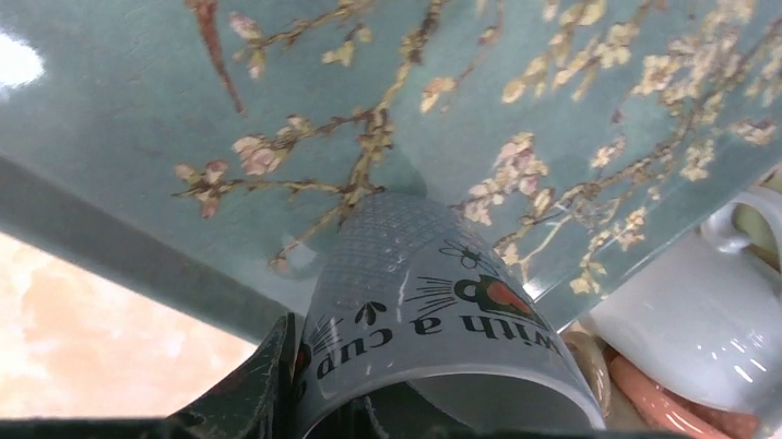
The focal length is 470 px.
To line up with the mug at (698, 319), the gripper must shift right.
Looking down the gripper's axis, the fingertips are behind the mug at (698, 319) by 3.8 centimeters.
